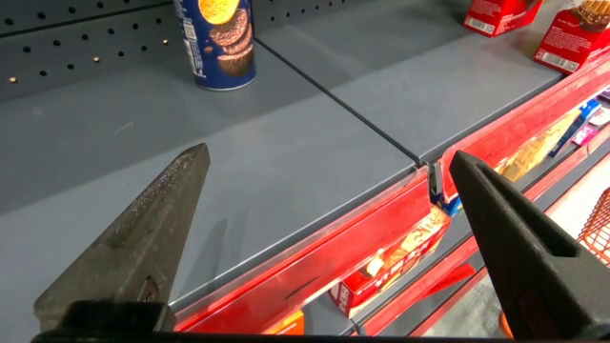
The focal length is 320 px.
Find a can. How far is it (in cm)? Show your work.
Location: (214, 19)
Edges: (185, 46), (253, 42)
Apparent size = sqrt((253 - 185)^2 + (46 - 42)^2) = 68 px
Actual size ≈ 6.3 cm
Distance from the camera = focal length * actual size / apparent size = 320 * 6.3 / 68 = 29.6 cm
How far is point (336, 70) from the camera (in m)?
0.338
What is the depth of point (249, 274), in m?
0.178
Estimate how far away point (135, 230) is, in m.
0.083
